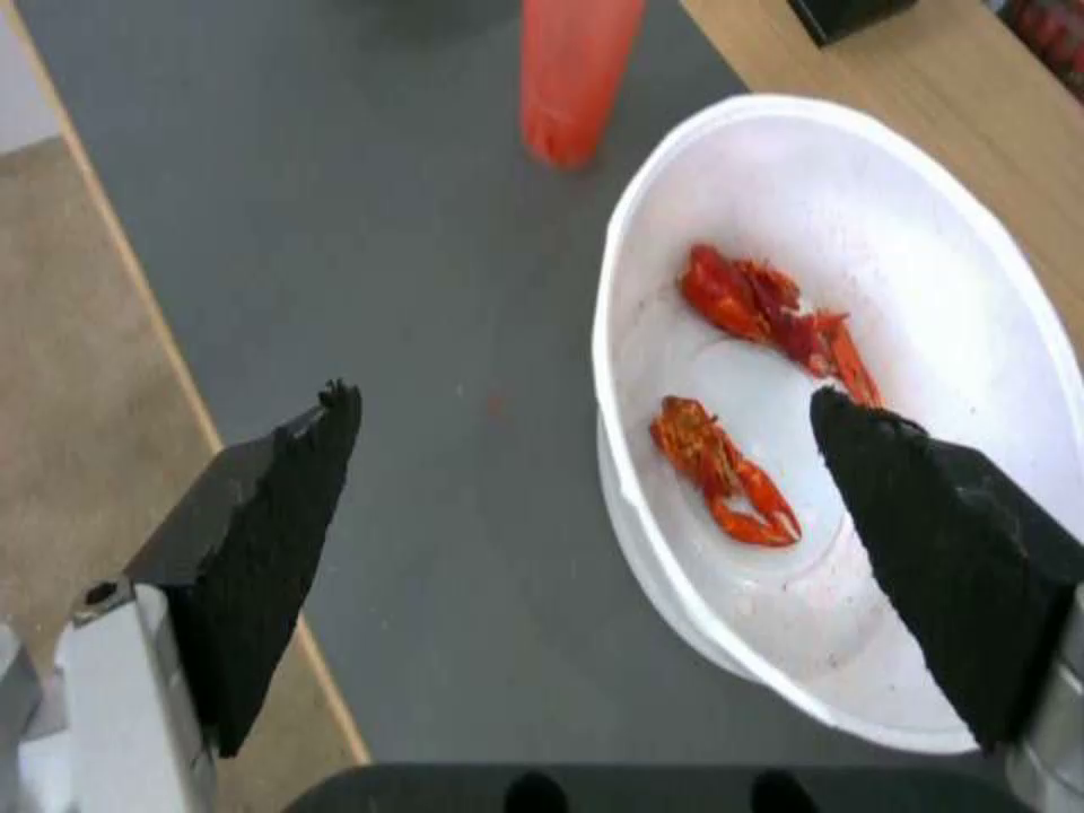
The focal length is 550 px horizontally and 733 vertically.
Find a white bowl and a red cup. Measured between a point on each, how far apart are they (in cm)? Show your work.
White bowl: at (859, 203), depth ≈ 31.0 cm
Red cup: at (576, 68), depth ≈ 30.4 cm
Offset across the image ≈ 17.1 cm
Depth offset = 31.0 - 30.4 = 0.6 cm
Total distance = sqrt(offset across the image^2 + depth offset^2) = sqrt(17.1^2 + 0.6^2) = 17.1 cm
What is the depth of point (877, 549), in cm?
10.4
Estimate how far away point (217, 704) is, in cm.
7.4
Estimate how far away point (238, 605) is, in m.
0.078
